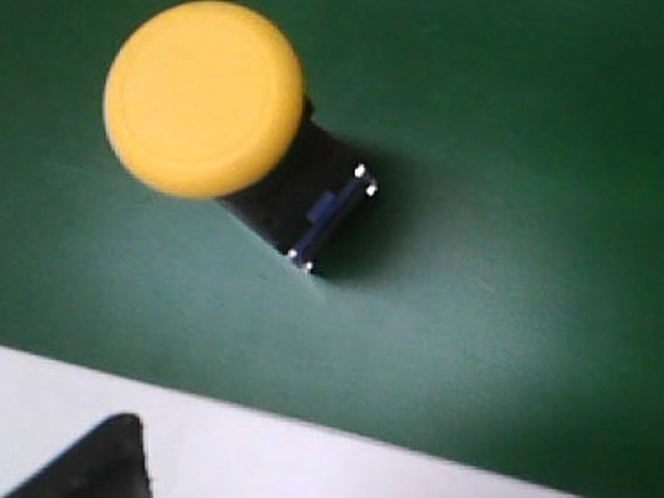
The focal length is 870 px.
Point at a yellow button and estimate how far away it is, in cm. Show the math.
Pixel: (203, 90)
Edge pixels: (105, 99), (302, 99)
Size in the image = 302 − 105 = 197 px
Physical size ≈ 3.5 cm
Distance from the camera = focal length × physical size ÷ size in the image = 870 × 3.5 ÷ 197 = 15.5 cm
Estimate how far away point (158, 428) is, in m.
0.29
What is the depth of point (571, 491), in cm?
21.0
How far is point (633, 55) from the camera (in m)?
0.23
